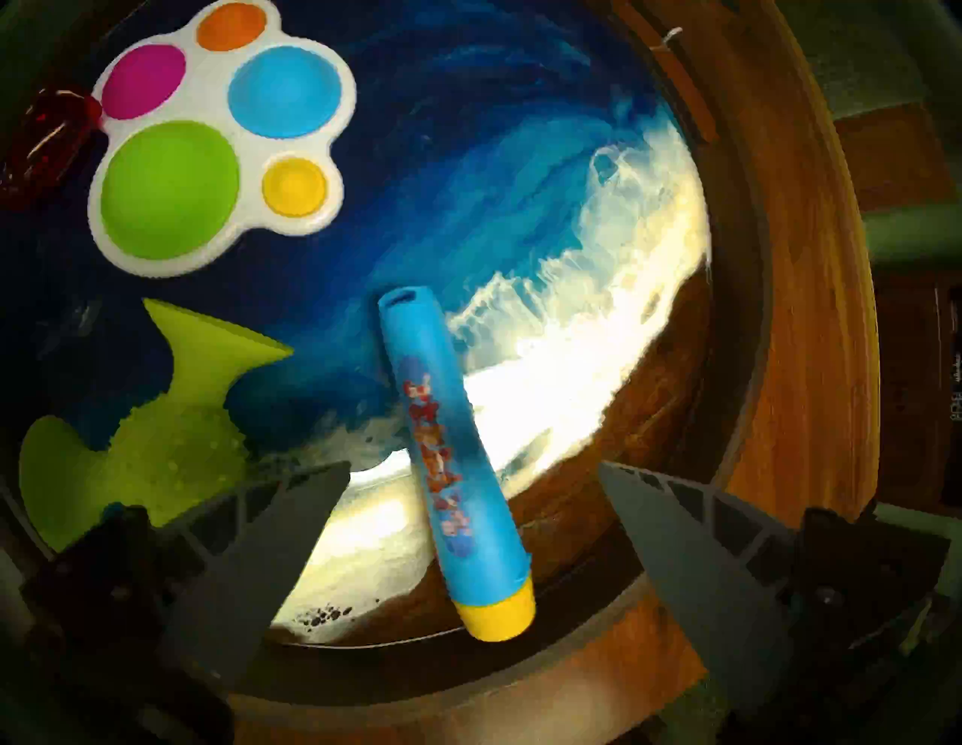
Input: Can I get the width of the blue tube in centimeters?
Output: 3.0 centimeters
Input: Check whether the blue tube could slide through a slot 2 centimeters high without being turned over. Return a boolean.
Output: False
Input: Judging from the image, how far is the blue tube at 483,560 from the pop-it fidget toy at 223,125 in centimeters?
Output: 20.5 centimeters
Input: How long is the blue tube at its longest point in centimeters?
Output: 13.5 centimeters
